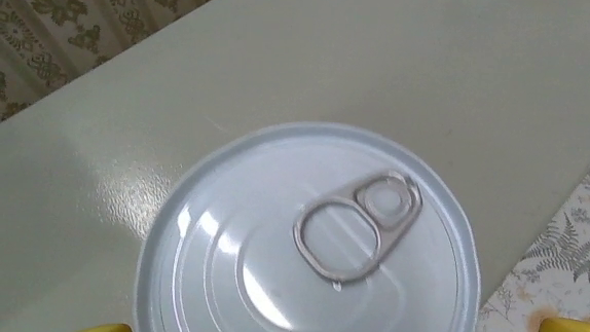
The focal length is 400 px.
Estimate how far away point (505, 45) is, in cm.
20.8
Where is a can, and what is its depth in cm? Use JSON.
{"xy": [306, 286], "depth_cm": 14.8}
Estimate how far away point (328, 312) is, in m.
0.14
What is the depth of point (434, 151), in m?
0.18
